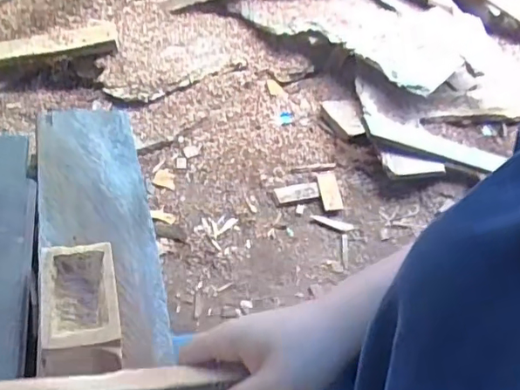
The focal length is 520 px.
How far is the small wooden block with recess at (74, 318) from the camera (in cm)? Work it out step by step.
Edges: (75, 245), (80, 375)
True size ≈ 11.5 cm
Size in pixels = √((80 - 75)² + (375 - 245)²) = 130 px
Distance from the camera = focal length · true size / size in pixels = 520 · 11.5 / 130 = 46.0 cm
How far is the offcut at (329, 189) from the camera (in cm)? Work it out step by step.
Edges: (325, 171), (334, 212)
True size ≈ 11.7 cm
Size in pixels = √((334 - 325)² + (212 - 171)²) = 42 px
Distance from the camera = focal length · true size / size in pixels = 520 · 11.7 / 42 = 144.9 cm
